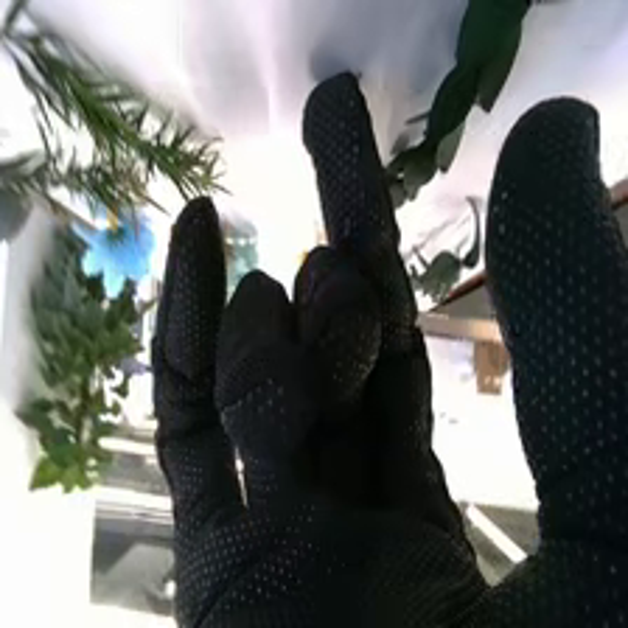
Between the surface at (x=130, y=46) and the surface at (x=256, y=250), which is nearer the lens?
The surface at (x=130, y=46)
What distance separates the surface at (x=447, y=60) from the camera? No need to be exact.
4 inches
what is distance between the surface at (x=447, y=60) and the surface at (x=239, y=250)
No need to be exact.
6 inches
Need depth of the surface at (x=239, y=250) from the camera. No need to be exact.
9 inches
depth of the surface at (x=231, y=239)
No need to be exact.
9 inches
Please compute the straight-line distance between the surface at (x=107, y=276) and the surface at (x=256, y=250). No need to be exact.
4 inches
